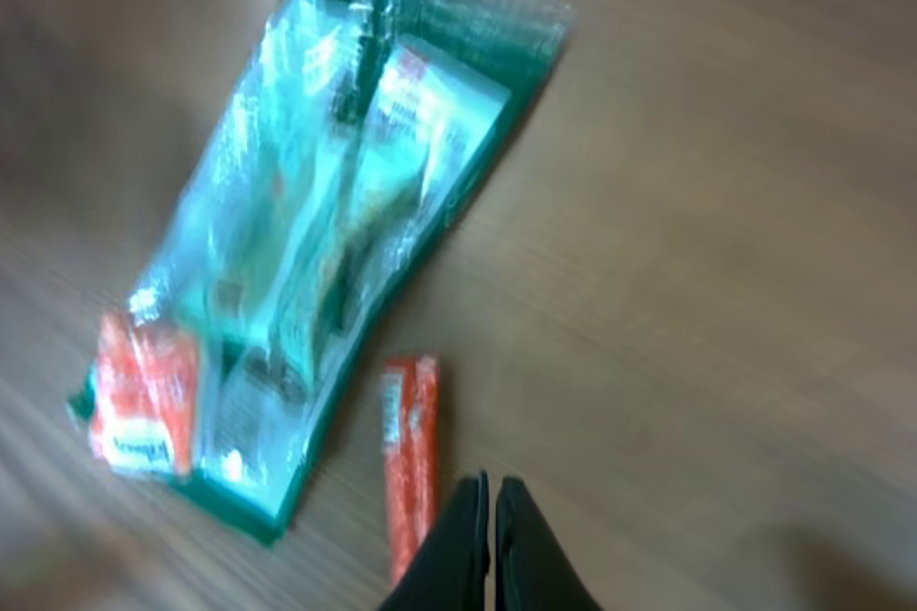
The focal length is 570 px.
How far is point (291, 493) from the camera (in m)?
0.285
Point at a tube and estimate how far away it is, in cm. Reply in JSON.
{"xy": [402, 467], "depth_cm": 26.9}
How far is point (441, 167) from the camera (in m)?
0.263
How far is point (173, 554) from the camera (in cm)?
31.5
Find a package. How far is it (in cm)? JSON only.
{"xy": [315, 246], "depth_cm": 24.5}
